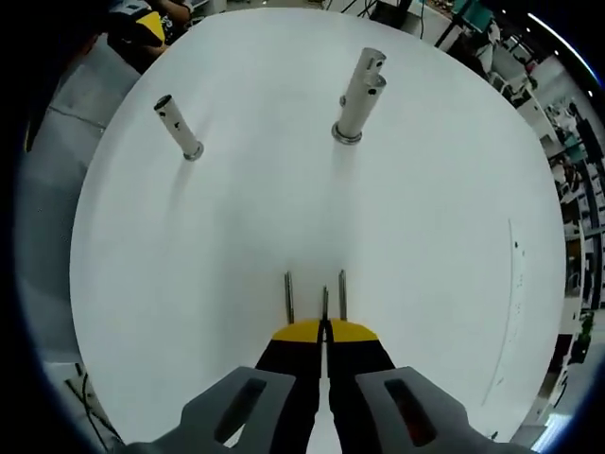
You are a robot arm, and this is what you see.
<question>How far is the thin cotter pin near (x=324, y=303) from where the picture was taken?</question>
<answer>About 13.1cm.</answer>
<question>Is point (x=175, y=130) more remote from the camera than point (x=453, y=87)?</question>
<answer>no</answer>
<question>How far into the scene is point (x=466, y=269), counting from the camera?</question>
<answer>It's 15.3cm away.</answer>
<question>Compared with point (x=248, y=304), is point (x=361, y=194) closer to the camera?</question>
<answer>no</answer>
<question>9cm — is point (x=156, y=158) closer than that to the camera?</question>
<answer>no</answer>
<question>Check whether the distance from the camera to point (x=347, y=253) exceeds 10cm.</question>
<answer>yes</answer>
<question>Work out how far point (x=156, y=158) is from the thin cotter pin near (x=324, y=303).</question>
<answer>Best guess: 18.9cm.</answer>
